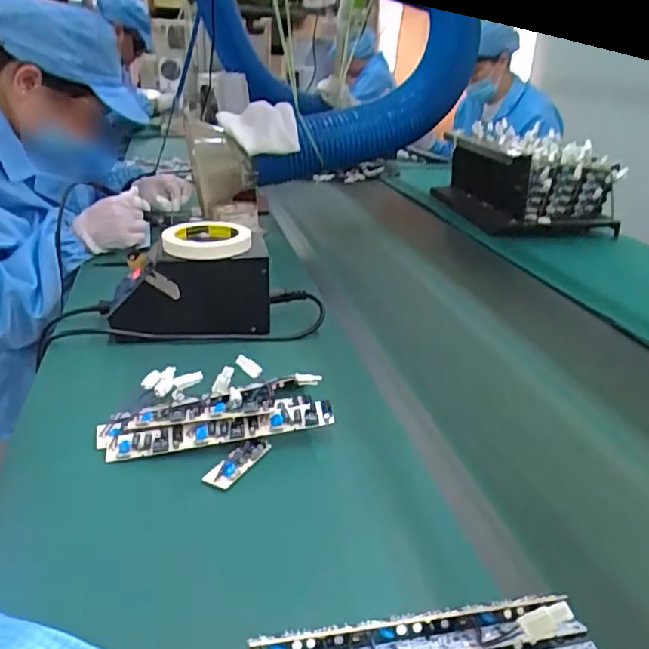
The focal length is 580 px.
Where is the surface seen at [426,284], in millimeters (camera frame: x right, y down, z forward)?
(160, -64, 922)

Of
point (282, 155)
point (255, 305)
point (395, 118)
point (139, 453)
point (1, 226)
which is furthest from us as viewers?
point (395, 118)

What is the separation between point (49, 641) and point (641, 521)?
1.503 feet

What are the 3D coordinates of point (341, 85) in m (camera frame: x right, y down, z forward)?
(0.052, -0.729, 1.781)

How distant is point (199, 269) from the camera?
2.177ft

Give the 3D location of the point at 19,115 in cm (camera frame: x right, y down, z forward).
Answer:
(-58.6, -40.2, 112.0)

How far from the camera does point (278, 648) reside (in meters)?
0.325

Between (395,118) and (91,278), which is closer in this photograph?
(91,278)

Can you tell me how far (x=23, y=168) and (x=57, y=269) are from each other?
0.211 m

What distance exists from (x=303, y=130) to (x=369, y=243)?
0.249 meters

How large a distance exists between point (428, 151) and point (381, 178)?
424 millimetres

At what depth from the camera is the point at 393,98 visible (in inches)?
47.57

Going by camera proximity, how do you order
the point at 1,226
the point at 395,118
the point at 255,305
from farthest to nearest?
the point at 395,118, the point at 1,226, the point at 255,305

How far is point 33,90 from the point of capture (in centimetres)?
106.1

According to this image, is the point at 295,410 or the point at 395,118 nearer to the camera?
the point at 295,410

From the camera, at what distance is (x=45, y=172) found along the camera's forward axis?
1037mm

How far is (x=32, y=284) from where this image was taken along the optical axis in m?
0.914

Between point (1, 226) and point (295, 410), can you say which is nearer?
point (295, 410)

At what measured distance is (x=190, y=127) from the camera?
119.7 centimetres

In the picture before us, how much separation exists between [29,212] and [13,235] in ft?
0.248

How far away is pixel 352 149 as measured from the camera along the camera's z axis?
117.6 cm

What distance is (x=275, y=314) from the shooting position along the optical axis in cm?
73.5

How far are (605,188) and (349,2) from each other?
1013mm
